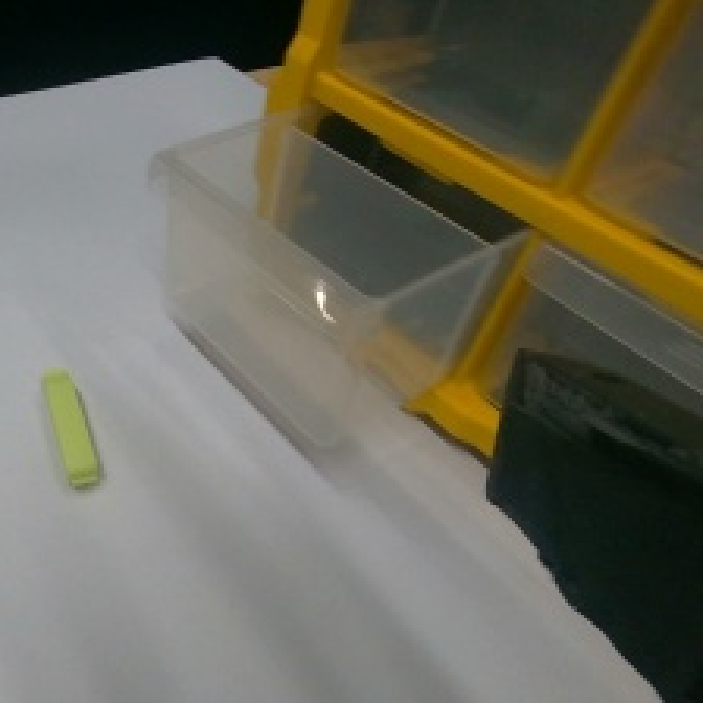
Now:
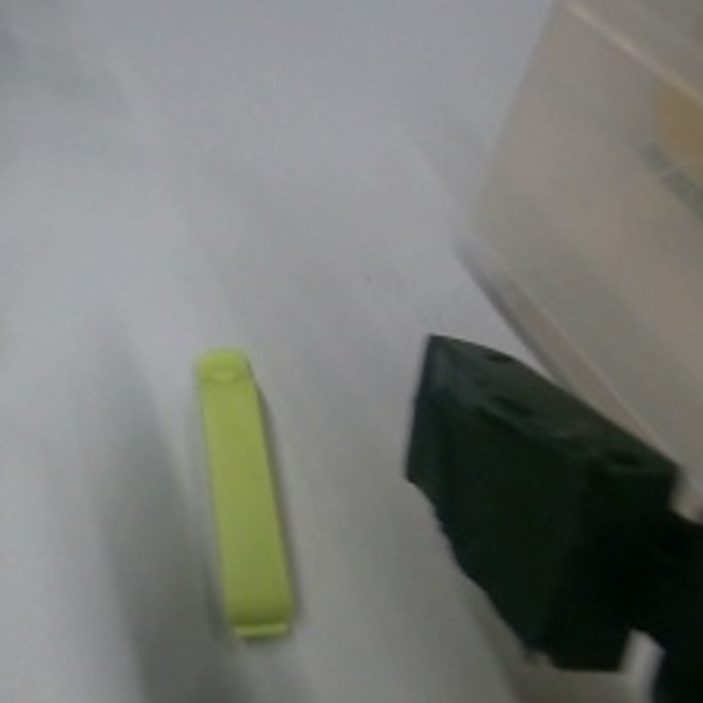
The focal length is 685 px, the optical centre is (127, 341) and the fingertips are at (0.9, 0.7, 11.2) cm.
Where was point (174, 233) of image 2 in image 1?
[22, 318]
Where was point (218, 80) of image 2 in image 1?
[39, 240]
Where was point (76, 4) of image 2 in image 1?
out of view
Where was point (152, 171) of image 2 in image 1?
[6, 288]
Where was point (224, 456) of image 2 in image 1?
[59, 411]
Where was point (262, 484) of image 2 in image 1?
[78, 420]
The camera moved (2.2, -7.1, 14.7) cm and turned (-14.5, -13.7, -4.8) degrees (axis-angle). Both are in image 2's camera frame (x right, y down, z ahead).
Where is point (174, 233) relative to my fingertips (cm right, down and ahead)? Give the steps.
In image 1: (22, 318)
Lens distortion: small
Corrected for the turn = (22, 318) rotated by (14.5, 13.7, 4.8) degrees = (196, 137)
Parallax in y = 137 - 233 = -96 px
Pixels from centre = 137 - 341 = -204 px
Depth = (focal length * move down - pixels from centre * move ahead) / parallax = (685 * (-7.1) - (-204) * 14.7) / (-96) = (-4863.5 - (-2998.8)) / (-96) = -1864.7 / (-96) = 19.4 cm
Right of the camera = (x - centre x) * depth / focal length = (174 - 127) * 19.4 / 685 = 1.3 cm
Down from the camera = (y - centre y) * depth / focal length = (233 - 341) * 19.4 / 685 = -3.1 cm
Offset = (right, down, depth) - fingertips = (1.3, -3.1, 19.4) - (0.9, 0.7, 11.2) = (0.4, -3.8, 8.2) cm
Is that point where the fingertips would close? no
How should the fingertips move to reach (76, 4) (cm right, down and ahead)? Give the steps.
In image 1: out of view, so can't triangulate
Depth by eye ~ 26.6 cm
Right of the camera = (x - centre x) * depth / focal length = (76 - 127) * 26.6 / 685 = -2.0 cm
Down from the camera = (y - centre y) * depth / focal length = (4 - 341) * 26.6 / 685 = -13.1 cm
Offset = (right, down, depth) - fingertips = (-2.0, -13.1, 26.6) - (0.9, 0.7, 11.2) = (-2.9, -13.8, 15.4) cm
Is that point where the fingertips would close? no
